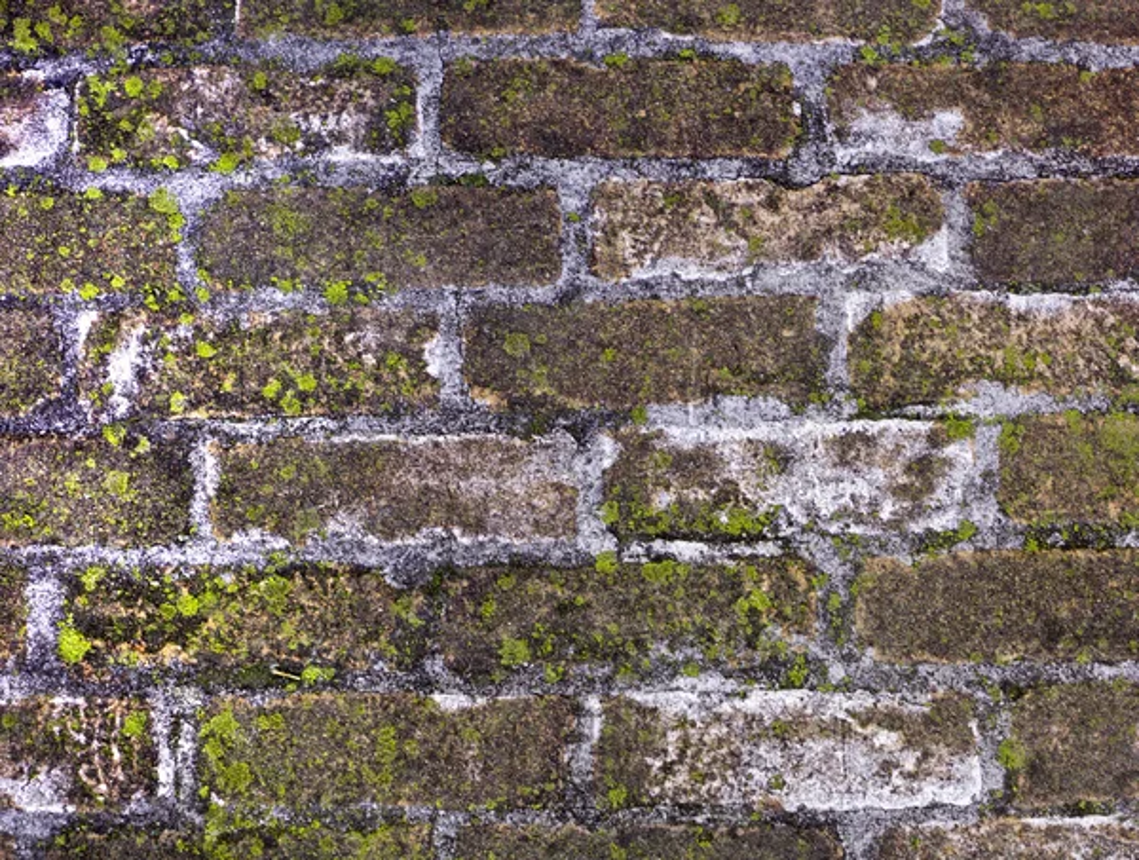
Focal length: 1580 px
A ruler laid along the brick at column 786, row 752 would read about 21.5 centimetres.
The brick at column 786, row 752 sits 90.5 centimetres from the camera.
